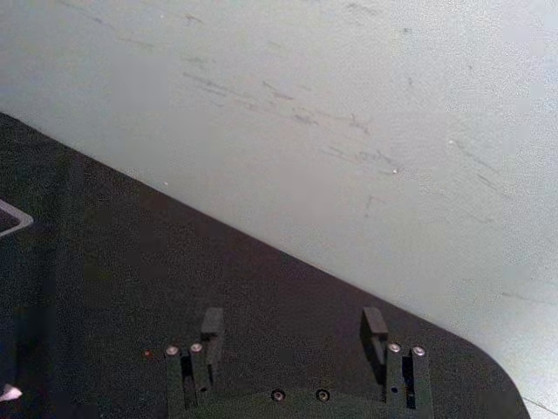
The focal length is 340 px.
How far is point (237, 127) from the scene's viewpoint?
1.363 feet

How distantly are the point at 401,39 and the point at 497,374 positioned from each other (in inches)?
15.19

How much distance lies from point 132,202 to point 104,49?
19.7 centimetres

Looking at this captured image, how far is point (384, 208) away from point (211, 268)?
209mm

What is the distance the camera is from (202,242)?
0.404 metres

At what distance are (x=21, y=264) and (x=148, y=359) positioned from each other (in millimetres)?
140

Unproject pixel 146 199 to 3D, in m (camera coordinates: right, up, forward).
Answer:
(-0.167, 0.013, 0.437)

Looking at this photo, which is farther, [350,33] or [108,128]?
[108,128]

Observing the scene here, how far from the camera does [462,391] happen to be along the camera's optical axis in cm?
35.2

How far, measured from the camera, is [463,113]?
1.128 ft

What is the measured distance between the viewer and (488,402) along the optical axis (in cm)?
35.3

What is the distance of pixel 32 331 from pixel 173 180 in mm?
257

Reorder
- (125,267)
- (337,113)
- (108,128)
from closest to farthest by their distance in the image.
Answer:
(125,267)
(337,113)
(108,128)

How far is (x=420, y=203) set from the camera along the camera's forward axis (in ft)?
1.277

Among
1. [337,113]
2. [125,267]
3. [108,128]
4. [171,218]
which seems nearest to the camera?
[125,267]

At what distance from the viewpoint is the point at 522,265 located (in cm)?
38.3

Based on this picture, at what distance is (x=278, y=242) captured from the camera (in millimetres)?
457

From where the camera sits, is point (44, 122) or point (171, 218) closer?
point (171, 218)

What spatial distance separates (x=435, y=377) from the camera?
13.96 inches

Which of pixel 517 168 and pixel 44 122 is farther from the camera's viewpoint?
pixel 44 122

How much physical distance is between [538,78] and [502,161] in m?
0.080

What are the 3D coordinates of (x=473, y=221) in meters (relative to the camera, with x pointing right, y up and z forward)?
(0.219, -0.013, 0.380)

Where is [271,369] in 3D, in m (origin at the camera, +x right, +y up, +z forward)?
(-0.005, -0.138, 0.295)
